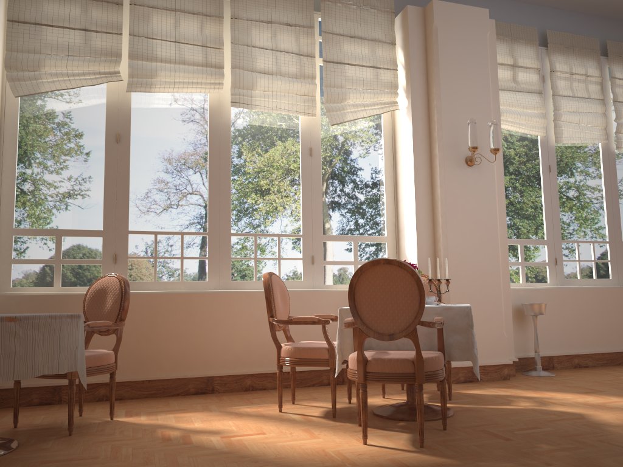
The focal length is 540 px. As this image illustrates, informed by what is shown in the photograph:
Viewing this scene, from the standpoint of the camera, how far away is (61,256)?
4.20 m

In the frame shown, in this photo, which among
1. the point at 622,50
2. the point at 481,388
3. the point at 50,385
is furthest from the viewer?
the point at 622,50

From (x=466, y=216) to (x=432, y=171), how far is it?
1.67 ft

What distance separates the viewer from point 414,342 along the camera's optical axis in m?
2.64

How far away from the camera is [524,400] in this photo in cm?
379

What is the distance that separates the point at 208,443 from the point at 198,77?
116 inches

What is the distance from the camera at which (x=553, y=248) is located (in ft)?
18.6

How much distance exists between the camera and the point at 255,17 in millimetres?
4735

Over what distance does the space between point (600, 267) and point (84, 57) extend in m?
5.45

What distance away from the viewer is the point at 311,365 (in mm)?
3397

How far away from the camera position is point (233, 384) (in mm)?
4354

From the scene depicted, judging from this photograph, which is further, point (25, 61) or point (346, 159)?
point (346, 159)

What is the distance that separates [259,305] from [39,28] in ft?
9.02

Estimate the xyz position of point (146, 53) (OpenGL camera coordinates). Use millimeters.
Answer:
(-1339, 1510, -4373)

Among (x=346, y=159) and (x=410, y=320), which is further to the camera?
(x=346, y=159)

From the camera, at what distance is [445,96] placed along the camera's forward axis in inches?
192

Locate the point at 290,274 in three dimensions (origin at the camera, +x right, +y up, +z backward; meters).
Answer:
(-0.19, -0.30, -4.77)

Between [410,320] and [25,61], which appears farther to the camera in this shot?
[25,61]

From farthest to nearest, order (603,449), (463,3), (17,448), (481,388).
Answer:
(463,3) > (481,388) > (17,448) > (603,449)

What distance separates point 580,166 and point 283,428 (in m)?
4.62

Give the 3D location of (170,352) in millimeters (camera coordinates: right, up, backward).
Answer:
(-1105, -881, -4231)

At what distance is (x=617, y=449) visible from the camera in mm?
2558

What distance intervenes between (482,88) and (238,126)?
7.50 feet
